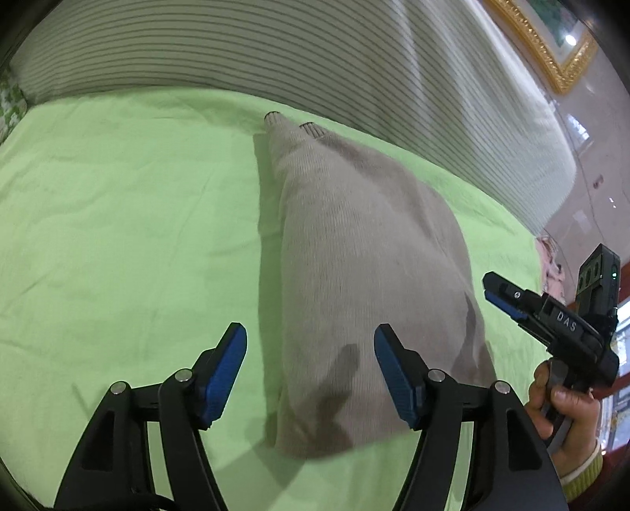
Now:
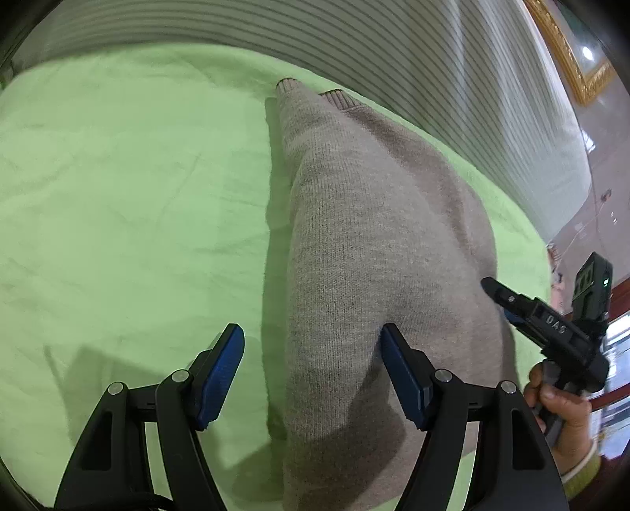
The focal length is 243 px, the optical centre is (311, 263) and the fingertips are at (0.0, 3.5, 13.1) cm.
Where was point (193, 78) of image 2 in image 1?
[194, 119]
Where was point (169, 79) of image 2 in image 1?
[175, 121]
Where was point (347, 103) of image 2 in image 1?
[317, 133]
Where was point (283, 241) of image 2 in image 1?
[274, 247]
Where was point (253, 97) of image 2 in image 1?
[243, 133]
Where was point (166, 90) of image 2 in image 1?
[174, 133]
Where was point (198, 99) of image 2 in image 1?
[200, 139]
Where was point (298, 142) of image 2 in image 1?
[282, 164]
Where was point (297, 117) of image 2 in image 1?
[281, 144]
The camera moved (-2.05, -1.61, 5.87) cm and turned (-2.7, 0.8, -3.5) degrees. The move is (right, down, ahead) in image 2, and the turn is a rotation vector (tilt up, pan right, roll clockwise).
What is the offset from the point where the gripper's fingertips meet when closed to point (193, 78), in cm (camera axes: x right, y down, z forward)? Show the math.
Match in image 1: (194, 119)
Lens distortion: too large to triangulate
Depth: about 15.9 cm
Right of the camera: about -11.2 cm
Down from the camera: about -17.6 cm
From the fingertips = (right, down, depth) - fingertips = (-11.2, -17.6, 15.9) - (0.0, 3.5, 13.1) = (-11.2, -21.1, 2.8) cm
Would the fingertips close on that exact spot? no
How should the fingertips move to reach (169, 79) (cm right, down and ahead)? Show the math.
Match in image 1: (175, 121)
Lens distortion: too large to triangulate
Depth: about 14.5 cm
Right of the camera: about -13.1 cm
Down from the camera: about -17.0 cm
From the fingertips = (right, down, depth) - fingertips = (-13.1, -17.0, 14.5) - (0.0, 3.5, 13.1) = (-13.1, -20.5, 1.4) cm
Would the fingertips close on that exact spot? no
